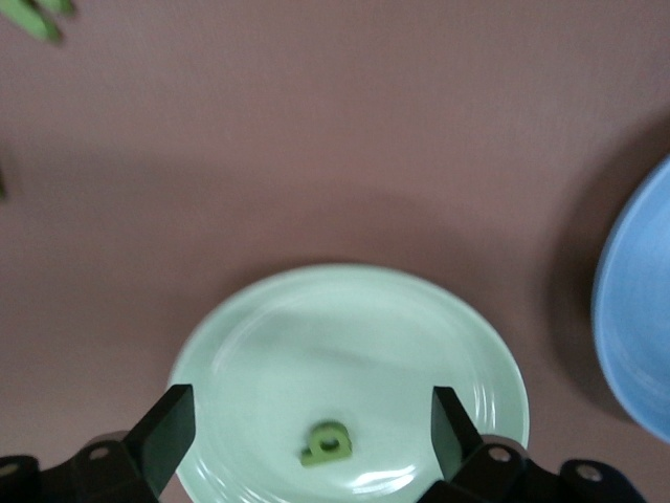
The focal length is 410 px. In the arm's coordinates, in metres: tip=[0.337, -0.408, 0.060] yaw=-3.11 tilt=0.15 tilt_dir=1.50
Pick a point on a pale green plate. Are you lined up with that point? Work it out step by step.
Pale green plate: at (350, 345)
Where the gripper would land: (321, 339)
Gap right in the picture ≈ 0.016 m
Gap up in the picture ≈ -0.005 m
Picture right, in the arm's axes = (cos(yaw), sin(yaw)) = (cos(-3.11), sin(-3.11)) = (-1.000, -0.032)
Picture up, in the arm's axes = (-sin(yaw), cos(yaw)) = (0.032, -1.000)
Move = gap right * picture right + gap up * picture up = 0.016 * (-1.000, -0.032) + (-0.005) * (0.032, -1.000) = (-0.016, 0.004) m
New position = tip + move = (0.337, -0.408) + (-0.016, 0.004) = (0.321, -0.404) m
Distance to move = sqrt((-0.016)^2 + 0.004^2) = 0.016 m
Lined up (within 0.02 m)? 0.016 < 0.02, so yes
